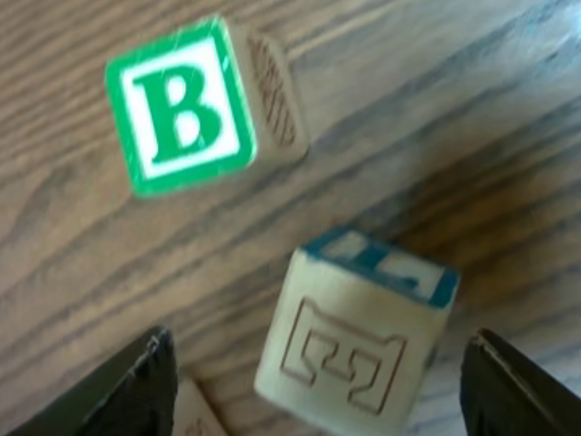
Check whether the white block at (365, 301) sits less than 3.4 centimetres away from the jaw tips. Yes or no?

yes

